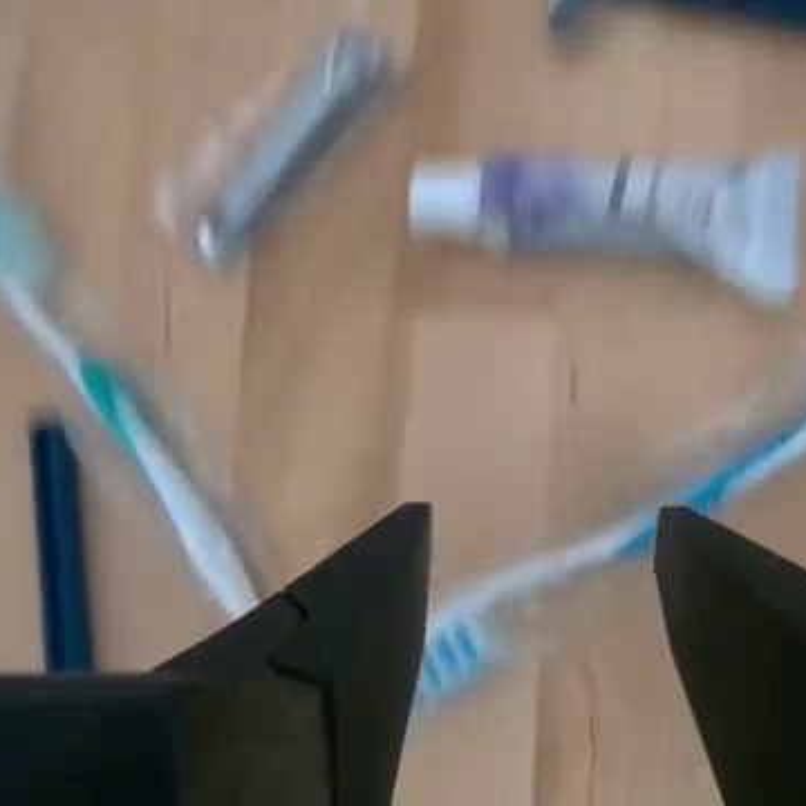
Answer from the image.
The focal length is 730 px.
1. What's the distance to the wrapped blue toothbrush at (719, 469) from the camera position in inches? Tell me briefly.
About 7.1 inches from the camera.
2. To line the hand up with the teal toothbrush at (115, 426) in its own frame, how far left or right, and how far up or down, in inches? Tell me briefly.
Shift 4.6 inches left and 0.9 inches down.
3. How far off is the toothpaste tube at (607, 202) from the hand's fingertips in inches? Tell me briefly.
Close to 3.9 inches.
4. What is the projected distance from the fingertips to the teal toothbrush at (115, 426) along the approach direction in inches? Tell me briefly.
Looks like 3.8 inches.
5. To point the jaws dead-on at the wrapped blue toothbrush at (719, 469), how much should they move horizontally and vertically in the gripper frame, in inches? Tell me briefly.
Move the gripper 1.8 inches right and 0.9 inches down.
